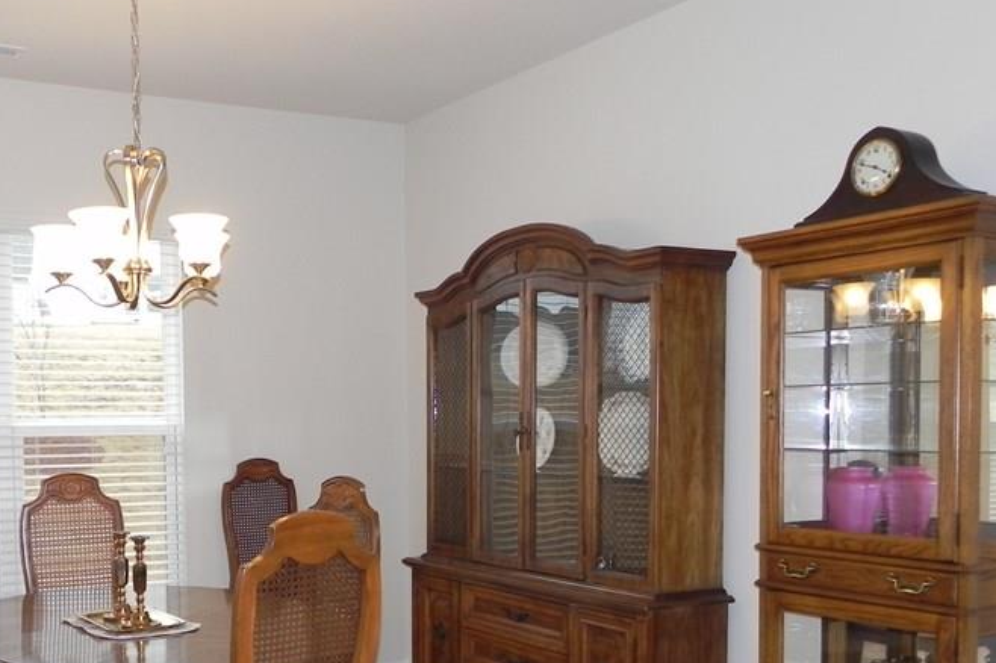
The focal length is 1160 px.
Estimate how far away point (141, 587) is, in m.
3.299
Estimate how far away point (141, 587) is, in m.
3.299
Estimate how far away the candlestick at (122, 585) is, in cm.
339.7
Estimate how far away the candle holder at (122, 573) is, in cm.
339.7
